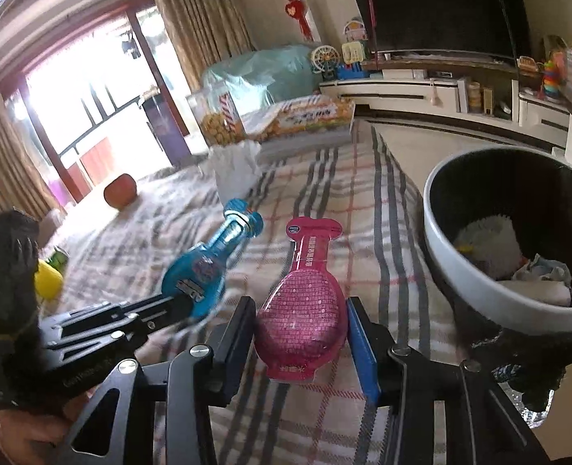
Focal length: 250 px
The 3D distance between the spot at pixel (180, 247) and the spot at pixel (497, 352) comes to 31.8 centimeters.
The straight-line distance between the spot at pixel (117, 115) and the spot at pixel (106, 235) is 361.5 centimeters.
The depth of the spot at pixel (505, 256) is 17.9 centimeters.
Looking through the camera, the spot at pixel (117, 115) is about 279.6 centimeters away.
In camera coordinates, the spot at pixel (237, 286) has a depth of 19.8 centimeters.
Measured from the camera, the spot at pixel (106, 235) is 41.5 centimeters away.
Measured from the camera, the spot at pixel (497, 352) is 9.2 centimeters away.
